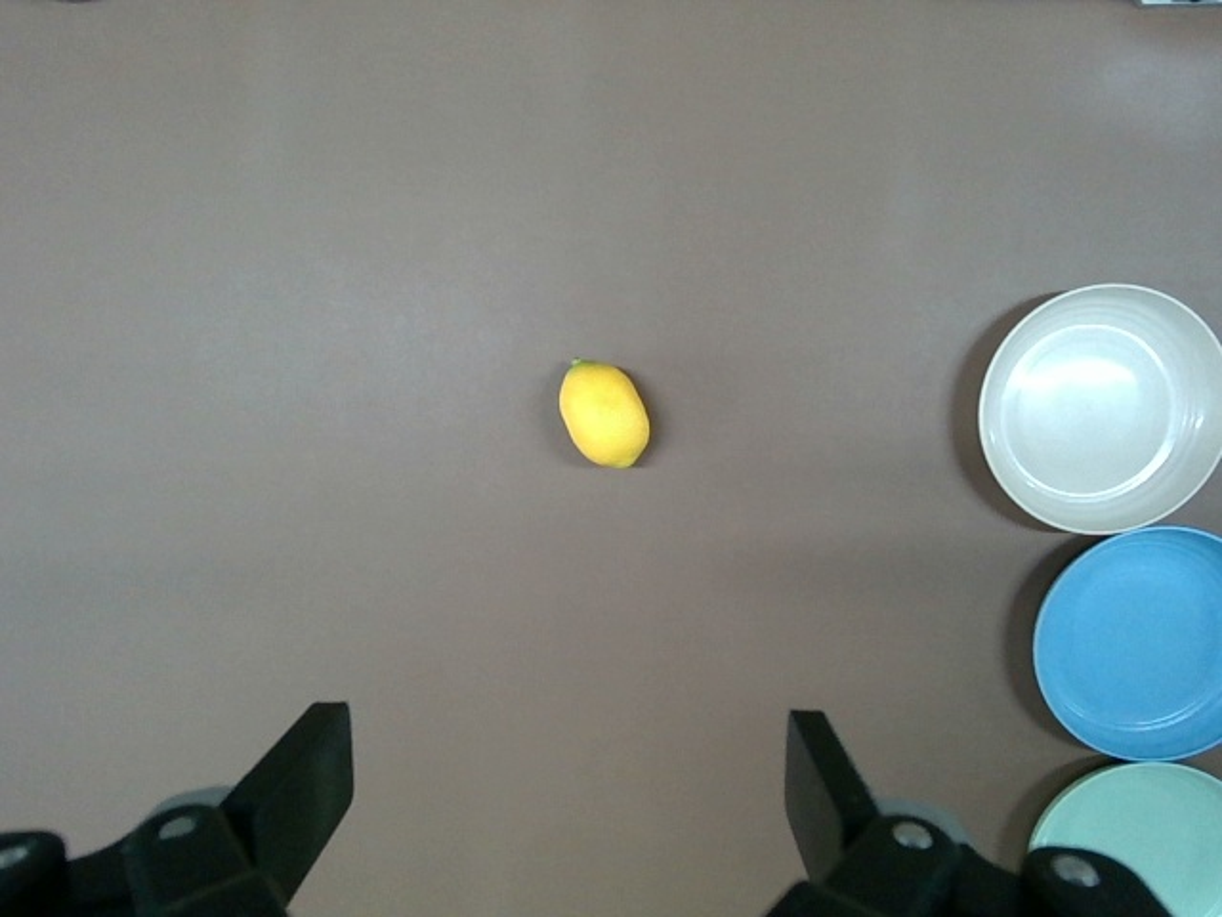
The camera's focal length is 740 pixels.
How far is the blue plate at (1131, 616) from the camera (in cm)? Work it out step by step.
Physical size ≈ 19.1 cm
Edges: (1128, 533), (1128, 759)
Apparent size = 759 − 533 = 226 px
Distance = focal length × physical size ÷ apparent size = 740 × 19.1 ÷ 226 = 62.5 cm
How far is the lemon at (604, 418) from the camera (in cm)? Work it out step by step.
Physical size ≈ 7.8 cm
Edges: (604, 363), (604, 465)
Apparent size = 465 − 363 = 102 px
Distance = focal length × physical size ÷ apparent size = 740 × 7.8 ÷ 102 = 56.6 cm
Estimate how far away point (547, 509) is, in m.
0.626
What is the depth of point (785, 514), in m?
0.621
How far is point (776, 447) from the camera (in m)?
0.616
